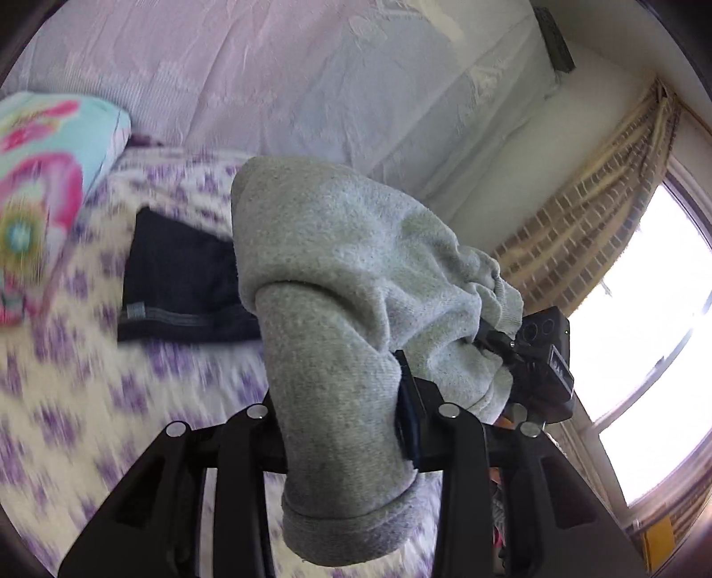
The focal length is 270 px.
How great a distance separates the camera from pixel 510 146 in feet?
2.767

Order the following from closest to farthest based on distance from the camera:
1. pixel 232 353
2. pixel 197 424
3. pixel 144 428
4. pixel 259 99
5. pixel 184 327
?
pixel 144 428 < pixel 197 424 < pixel 184 327 < pixel 232 353 < pixel 259 99

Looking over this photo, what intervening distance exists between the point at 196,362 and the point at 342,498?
306mm

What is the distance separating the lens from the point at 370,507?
71 millimetres

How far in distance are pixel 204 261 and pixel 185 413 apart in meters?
0.206

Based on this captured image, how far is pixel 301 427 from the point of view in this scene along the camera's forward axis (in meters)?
0.074

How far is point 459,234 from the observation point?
0.987 m

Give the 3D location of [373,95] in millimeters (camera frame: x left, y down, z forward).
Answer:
(-48, -450, 506)

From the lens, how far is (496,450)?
0.065 m

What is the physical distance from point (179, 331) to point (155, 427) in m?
0.123

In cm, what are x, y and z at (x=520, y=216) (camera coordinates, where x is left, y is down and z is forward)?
(-62.4, -28.0, 84.6)

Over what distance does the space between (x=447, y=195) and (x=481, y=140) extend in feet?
0.813

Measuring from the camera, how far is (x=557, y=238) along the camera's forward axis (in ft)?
2.078

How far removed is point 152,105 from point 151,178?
0.165 meters

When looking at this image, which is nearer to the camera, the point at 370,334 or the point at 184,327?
the point at 370,334

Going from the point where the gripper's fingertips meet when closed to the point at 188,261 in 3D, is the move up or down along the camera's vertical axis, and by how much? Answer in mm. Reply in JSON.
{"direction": "up", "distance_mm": 77}

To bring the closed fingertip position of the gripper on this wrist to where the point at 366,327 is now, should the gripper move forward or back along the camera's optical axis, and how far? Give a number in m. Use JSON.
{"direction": "back", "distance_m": 0.033}

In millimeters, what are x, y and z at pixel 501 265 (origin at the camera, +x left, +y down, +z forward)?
(-450, -82, 734)

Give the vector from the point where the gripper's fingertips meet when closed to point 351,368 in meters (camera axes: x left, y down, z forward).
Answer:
(0.000, -0.010, -0.045)

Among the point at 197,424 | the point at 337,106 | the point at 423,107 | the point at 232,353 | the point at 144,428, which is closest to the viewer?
the point at 144,428

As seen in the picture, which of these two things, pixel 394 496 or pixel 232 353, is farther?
pixel 232 353

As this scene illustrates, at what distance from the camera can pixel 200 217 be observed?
426 millimetres

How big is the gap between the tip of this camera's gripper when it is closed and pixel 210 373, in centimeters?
26.1

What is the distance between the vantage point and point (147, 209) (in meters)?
0.328

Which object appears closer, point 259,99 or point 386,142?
point 259,99

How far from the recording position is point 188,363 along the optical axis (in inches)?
11.54

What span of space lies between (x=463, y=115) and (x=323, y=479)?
0.873m
